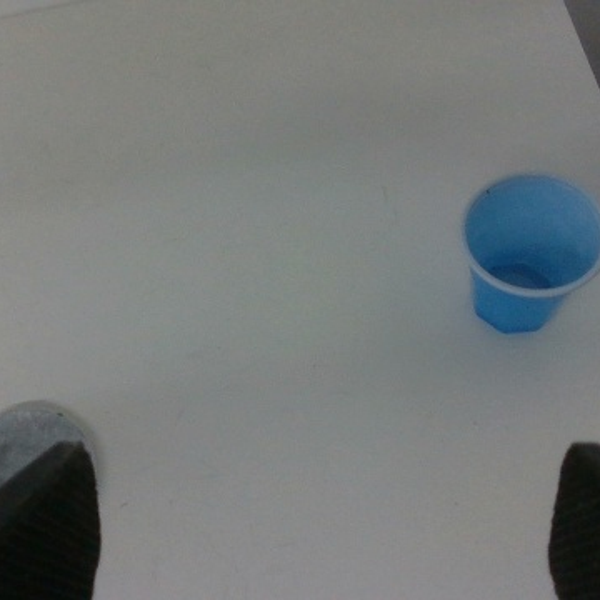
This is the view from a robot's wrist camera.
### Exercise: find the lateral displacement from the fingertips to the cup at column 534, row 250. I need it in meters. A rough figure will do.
right: 0.14

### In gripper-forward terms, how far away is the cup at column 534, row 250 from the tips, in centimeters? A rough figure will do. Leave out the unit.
31

